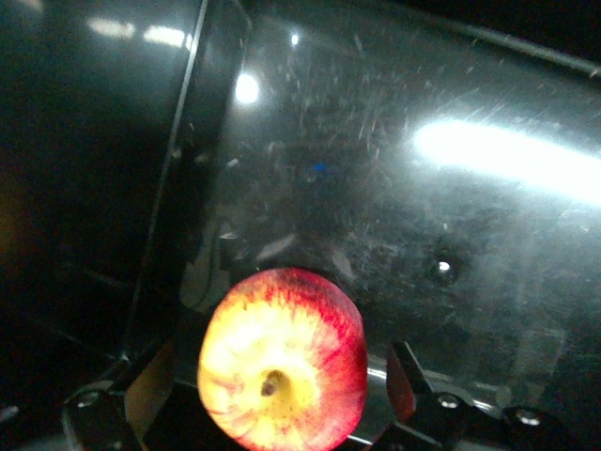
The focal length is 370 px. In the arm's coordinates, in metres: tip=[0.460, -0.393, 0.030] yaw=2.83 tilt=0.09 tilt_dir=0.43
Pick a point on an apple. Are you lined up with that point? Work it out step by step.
Apple: at (283, 362)
Spot straight below the gripper: (280, 367)
Gap right in the picture: about 0.006 m
Gap up in the picture: about 0.021 m
Picture right, in the arm's axes = (cos(yaw), sin(yaw)) = (cos(2.83), sin(2.83)) = (-0.952, 0.307)
Picture up, in the arm's axes = (-sin(yaw), cos(yaw)) = (-0.307, -0.952)
Move = gap right * picture right + gap up * picture up = 0.006 * (-0.952, 0.307) + 0.021 * (-0.307, -0.952) = (-0.012, -0.018) m
Goal = tip + move = (0.460, -0.393) + (-0.012, -0.018) = (0.448, -0.411) m
Length of the move = sqrt((-0.012)^2 + (-0.018)^2) = 0.022 m
Lined up (within 0.02 m)? 0.022 >= 0.02, so no
